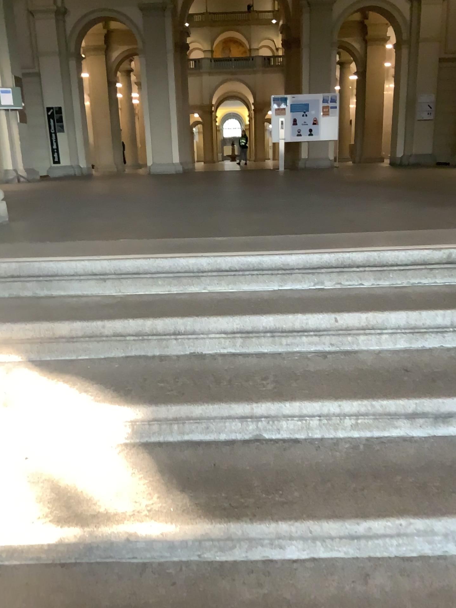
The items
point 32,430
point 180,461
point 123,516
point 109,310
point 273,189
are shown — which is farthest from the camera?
point 273,189

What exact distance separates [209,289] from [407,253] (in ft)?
2.51

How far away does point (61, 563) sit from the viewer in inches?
49.2

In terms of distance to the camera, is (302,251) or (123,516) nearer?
(123,516)

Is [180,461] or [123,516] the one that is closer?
[123,516]

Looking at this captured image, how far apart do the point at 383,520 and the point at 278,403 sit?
15.5 inches

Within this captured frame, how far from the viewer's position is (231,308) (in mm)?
1771

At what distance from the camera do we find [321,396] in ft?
4.75

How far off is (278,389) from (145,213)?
6.83 ft

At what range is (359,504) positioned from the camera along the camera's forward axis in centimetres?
123

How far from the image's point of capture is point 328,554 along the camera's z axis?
123 centimetres

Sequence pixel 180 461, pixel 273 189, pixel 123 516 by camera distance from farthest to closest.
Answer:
pixel 273 189 → pixel 180 461 → pixel 123 516

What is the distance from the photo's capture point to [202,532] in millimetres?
1171

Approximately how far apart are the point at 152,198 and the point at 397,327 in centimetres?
276

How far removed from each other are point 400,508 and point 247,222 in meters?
1.83

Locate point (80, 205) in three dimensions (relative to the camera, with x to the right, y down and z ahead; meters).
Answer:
(-1.09, -0.73, 3.76)

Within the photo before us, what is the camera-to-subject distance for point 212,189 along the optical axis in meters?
4.54

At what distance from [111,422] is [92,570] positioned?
15.8 inches

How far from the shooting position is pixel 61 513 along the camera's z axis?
1227 millimetres

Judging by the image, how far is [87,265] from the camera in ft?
6.35

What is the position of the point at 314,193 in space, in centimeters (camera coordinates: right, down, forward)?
(68, -87, 401)

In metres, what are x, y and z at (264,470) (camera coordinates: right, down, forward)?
(0.10, 0.44, 1.35)
